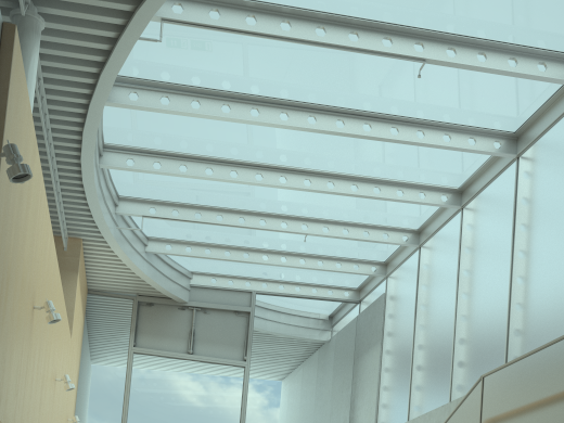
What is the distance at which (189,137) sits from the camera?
37.1 ft

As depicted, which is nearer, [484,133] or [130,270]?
[484,133]

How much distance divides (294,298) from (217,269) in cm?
149

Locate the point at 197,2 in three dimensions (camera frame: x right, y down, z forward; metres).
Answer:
(-0.67, -1.64, 8.62)

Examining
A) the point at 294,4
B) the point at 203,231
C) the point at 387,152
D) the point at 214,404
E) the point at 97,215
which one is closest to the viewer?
the point at 294,4

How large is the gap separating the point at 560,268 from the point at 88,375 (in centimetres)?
924

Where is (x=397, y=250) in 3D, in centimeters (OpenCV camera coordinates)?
(179, 57, 1479)

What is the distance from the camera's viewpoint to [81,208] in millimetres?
12384

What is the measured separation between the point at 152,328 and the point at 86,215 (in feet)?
13.5

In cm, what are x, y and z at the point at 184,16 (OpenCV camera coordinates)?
(-77, -152, 855)

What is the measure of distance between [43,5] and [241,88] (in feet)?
8.50

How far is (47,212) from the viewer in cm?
830

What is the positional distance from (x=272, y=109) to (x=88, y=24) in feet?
8.60

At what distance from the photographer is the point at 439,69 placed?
31.2 feet

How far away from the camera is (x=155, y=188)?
12878 millimetres

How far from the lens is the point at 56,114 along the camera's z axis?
9735mm

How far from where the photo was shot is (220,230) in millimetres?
14406

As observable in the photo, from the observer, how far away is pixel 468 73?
954 centimetres

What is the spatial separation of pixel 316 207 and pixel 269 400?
14.5ft

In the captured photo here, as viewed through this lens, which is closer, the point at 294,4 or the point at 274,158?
the point at 294,4

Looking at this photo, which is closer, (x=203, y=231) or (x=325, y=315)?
(x=203, y=231)

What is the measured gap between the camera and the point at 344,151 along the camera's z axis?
1143cm

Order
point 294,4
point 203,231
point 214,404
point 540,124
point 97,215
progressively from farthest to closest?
1. point 214,404
2. point 203,231
3. point 97,215
4. point 540,124
5. point 294,4
